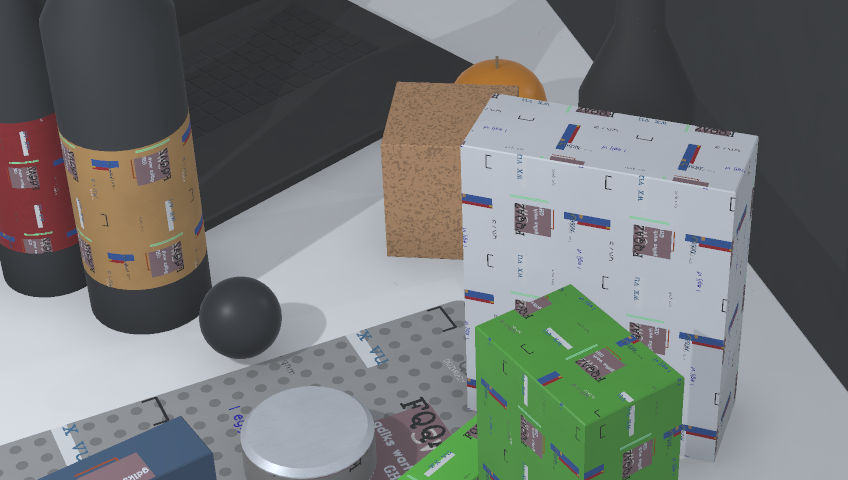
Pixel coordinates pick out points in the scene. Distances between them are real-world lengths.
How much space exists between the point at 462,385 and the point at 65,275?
0.31 meters

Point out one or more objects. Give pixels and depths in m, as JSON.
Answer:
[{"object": "box", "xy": [615, 236], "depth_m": 1.071}]

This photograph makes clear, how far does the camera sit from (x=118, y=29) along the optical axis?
3.730 ft

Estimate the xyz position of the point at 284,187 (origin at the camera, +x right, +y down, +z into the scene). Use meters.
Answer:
(-0.109, -0.041, 1.409)

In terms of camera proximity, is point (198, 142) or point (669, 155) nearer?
point (669, 155)

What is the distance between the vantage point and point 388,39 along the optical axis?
1.57 meters

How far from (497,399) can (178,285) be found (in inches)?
12.80

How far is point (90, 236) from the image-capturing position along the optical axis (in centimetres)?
123.6

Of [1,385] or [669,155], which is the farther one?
[1,385]

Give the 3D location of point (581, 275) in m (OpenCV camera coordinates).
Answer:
(0.096, 0.022, 1.098)

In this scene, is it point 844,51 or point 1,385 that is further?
point 844,51

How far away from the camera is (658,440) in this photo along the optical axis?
38.88 inches

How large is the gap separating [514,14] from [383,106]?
20.4cm

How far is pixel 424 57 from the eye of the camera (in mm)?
1546

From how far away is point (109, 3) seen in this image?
3.720 feet

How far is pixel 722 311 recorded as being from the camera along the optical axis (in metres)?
1.07

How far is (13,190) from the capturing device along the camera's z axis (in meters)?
1.26

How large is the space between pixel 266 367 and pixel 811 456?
370mm
